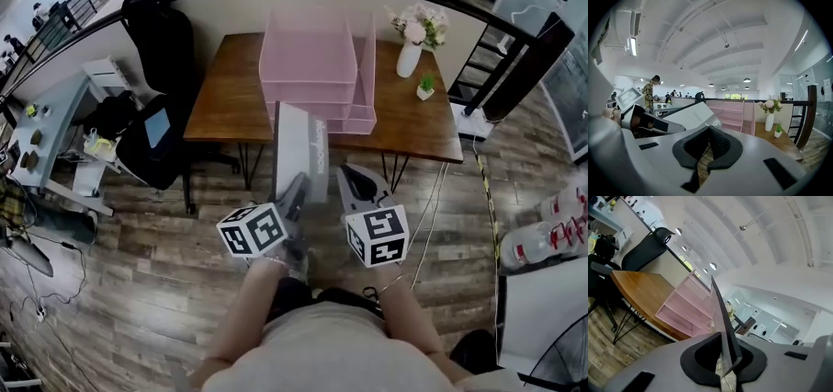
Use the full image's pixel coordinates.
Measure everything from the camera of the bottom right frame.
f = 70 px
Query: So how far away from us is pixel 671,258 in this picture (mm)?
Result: About 745 mm.
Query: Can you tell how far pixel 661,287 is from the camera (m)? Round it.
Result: The depth is 0.54 m.
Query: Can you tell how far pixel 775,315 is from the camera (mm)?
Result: Pixel 775,315 sits about 2337 mm away.
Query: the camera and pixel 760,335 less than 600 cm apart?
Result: Yes.
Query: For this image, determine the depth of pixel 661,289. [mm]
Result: Its depth is about 527 mm.
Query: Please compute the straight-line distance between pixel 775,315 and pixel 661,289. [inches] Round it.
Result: About 156 in.
